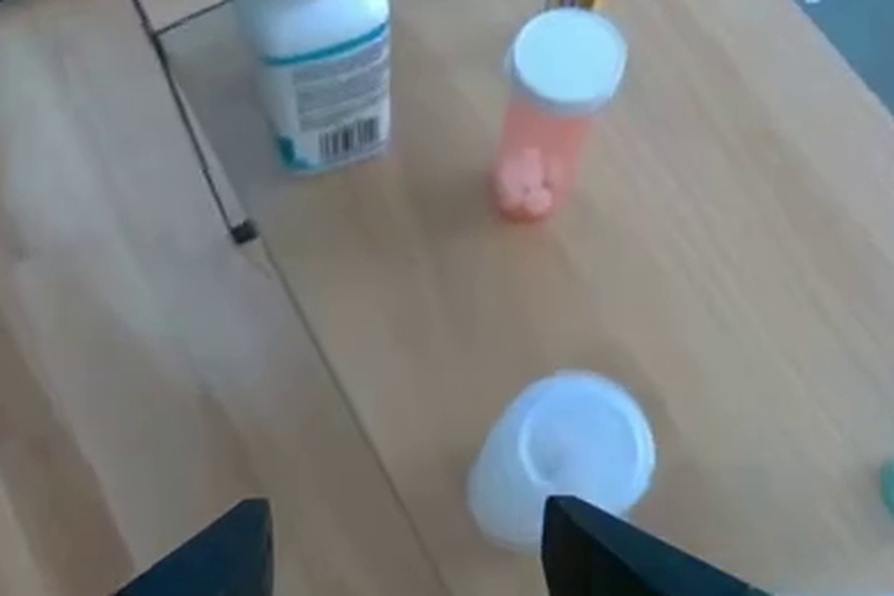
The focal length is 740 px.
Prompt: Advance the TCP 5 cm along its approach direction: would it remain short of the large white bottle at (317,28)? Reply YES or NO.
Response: YES

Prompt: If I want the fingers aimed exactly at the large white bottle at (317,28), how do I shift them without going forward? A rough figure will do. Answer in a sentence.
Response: To center the large white bottle at (317,28) on the tool axis, the gripper moves 2 cm left and 8 cm up.

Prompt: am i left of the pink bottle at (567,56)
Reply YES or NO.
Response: YES

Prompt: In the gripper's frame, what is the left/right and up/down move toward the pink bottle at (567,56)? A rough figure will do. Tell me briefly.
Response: It's 4 cm right and 7 cm up.

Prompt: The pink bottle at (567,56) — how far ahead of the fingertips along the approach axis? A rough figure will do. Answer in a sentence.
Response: The axial distance from the jaws to the pink bottle at (567,56) is 10 cm.

